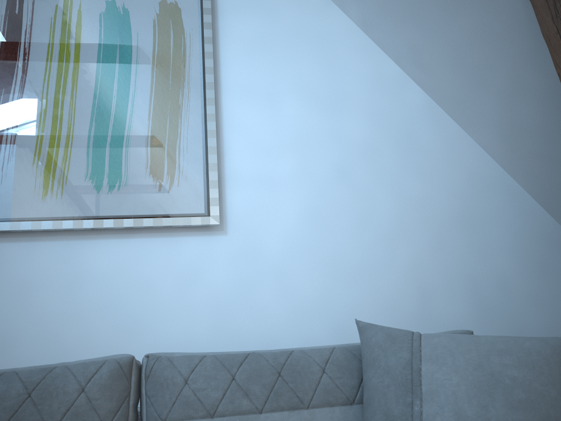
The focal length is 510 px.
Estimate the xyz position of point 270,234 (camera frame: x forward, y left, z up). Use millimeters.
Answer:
(2036, 41, -96)

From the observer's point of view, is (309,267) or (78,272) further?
(309,267)

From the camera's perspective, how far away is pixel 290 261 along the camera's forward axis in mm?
2022

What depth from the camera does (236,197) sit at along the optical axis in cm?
205

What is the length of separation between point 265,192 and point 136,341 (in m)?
0.76

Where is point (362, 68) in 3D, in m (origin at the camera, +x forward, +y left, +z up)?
(2.31, -0.38, 0.65)

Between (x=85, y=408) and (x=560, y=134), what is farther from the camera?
(x=560, y=134)

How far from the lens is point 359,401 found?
1.27 metres

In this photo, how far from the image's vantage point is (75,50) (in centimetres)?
207

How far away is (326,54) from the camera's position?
2.30 metres

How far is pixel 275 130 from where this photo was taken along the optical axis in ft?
7.08

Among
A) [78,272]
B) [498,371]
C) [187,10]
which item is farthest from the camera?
[187,10]

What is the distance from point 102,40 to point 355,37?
1121 millimetres

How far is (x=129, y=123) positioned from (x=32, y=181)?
42cm

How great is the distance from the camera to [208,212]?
6.51 ft

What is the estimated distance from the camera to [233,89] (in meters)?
2.18

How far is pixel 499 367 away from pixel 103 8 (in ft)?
6.56

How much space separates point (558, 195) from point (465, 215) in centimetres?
40

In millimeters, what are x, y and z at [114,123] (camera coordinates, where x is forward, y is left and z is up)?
(2013, 660, 345)

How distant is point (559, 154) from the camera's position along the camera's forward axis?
200cm

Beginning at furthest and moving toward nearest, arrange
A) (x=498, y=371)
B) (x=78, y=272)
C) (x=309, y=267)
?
(x=309, y=267) > (x=78, y=272) > (x=498, y=371)

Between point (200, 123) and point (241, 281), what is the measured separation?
26.2 inches

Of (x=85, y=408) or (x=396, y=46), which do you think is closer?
(x=85, y=408)
